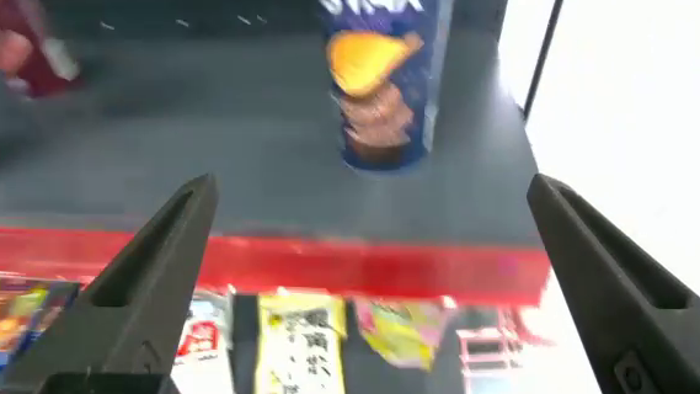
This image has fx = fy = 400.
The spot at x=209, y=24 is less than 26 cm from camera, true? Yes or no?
no
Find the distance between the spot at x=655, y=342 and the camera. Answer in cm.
7
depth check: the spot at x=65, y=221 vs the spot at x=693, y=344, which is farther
spot at x=65, y=221
